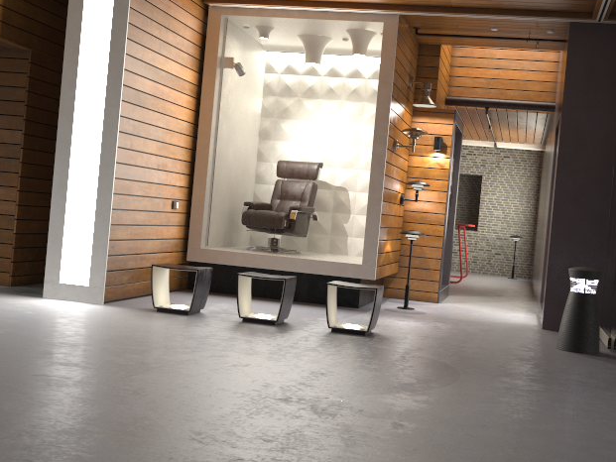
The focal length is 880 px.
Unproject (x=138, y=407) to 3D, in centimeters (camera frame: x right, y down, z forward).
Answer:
(-76, 80, 400)

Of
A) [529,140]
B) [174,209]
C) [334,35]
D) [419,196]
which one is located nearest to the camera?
[174,209]

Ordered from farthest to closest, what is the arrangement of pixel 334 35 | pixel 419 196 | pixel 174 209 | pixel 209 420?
pixel 419 196 → pixel 334 35 → pixel 174 209 → pixel 209 420

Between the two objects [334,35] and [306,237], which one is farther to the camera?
[306,237]

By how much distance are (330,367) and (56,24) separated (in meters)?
5.05

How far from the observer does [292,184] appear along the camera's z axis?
1029 centimetres

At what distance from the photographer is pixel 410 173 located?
1047 cm

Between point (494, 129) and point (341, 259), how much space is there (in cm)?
535

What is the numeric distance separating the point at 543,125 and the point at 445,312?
4.57 meters

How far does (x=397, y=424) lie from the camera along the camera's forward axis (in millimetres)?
4065

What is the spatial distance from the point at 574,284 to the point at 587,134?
1.99 metres

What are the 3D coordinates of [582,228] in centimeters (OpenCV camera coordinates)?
(269, -2, 848)

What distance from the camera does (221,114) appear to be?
9.50m

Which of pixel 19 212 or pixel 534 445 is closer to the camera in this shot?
pixel 534 445

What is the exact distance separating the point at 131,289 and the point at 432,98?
4385mm

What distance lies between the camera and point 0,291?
7906 mm

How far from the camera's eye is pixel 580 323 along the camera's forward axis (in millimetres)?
7062

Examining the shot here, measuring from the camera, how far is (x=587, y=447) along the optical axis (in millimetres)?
3915

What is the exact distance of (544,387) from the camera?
17.6ft

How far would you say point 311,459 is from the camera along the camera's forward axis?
3386mm

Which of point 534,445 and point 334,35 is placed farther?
point 334,35

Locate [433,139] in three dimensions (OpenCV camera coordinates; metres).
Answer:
(1.50, -1.09, 10.40)

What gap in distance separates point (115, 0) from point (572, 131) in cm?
445
